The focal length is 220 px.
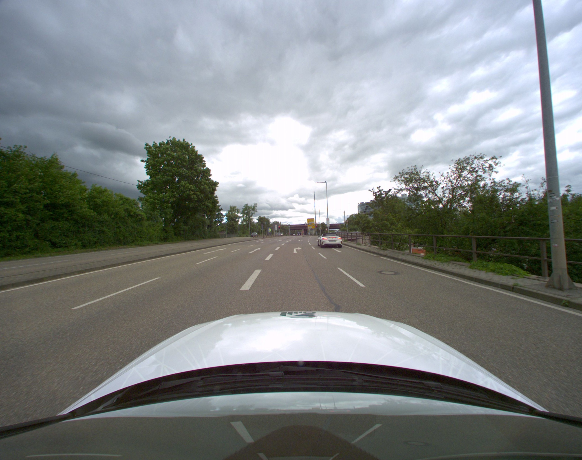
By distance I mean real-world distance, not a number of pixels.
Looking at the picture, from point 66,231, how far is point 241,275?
65.1ft

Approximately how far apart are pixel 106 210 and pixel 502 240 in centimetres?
2906

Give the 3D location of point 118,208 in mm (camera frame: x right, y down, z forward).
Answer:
(-17795, -2033, 21901)

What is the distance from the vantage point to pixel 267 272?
8.15 metres

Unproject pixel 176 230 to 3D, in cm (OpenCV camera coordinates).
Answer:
(-1922, 26, 3531)

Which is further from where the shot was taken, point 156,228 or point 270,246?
point 156,228

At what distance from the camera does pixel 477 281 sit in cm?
614

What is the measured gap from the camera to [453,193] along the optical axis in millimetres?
11554

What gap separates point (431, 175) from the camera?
11.5 metres

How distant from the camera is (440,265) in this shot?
8.14 m

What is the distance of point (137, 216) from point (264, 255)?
20.1 m

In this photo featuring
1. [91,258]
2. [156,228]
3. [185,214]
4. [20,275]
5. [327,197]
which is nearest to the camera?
[20,275]

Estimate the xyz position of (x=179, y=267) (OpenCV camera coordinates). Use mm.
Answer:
(-5030, 1657, 9433)

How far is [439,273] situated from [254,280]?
6245 mm

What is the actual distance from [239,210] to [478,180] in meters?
68.3

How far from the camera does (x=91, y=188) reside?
2040cm

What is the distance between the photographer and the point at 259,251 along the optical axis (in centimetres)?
1668

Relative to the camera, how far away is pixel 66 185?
17373mm

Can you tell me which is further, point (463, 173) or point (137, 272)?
point (463, 173)

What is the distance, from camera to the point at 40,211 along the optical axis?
51.5ft

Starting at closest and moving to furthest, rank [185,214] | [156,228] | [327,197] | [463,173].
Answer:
[463,173], [156,228], [185,214], [327,197]

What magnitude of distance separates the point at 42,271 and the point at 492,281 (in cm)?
1489

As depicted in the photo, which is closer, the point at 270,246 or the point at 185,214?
the point at 270,246
